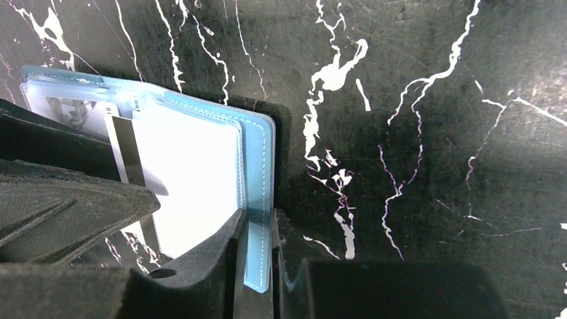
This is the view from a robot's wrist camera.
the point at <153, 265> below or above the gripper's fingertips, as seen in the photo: below
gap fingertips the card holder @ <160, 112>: 6.5 centimetres
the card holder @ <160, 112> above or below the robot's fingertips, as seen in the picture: above
